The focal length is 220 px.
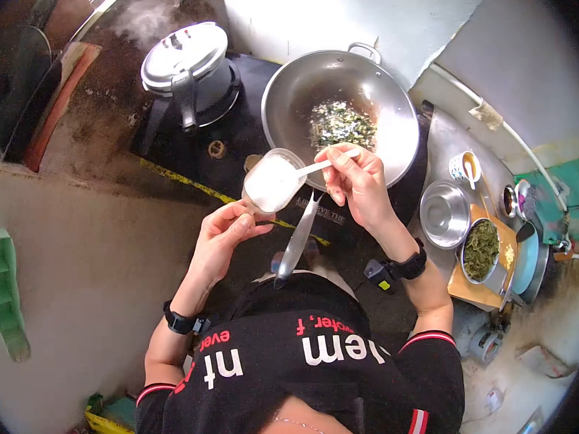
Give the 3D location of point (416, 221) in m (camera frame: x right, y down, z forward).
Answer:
(0.346, 0.013, 0.536)

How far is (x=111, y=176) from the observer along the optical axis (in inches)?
21.05

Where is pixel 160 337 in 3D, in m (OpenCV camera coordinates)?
(-0.199, 0.192, 0.273)

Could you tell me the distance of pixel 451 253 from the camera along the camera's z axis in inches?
20.49

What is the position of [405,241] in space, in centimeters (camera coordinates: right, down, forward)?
(15.7, 3.3, 27.2)

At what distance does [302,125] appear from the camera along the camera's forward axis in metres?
0.499

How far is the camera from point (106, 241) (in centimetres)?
57.3

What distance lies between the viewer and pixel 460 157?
0.469m

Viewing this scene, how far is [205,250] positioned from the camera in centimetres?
27.4

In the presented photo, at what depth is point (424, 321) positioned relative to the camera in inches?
10.86

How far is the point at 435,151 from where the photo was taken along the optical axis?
527 millimetres

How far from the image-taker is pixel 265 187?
0.318 m
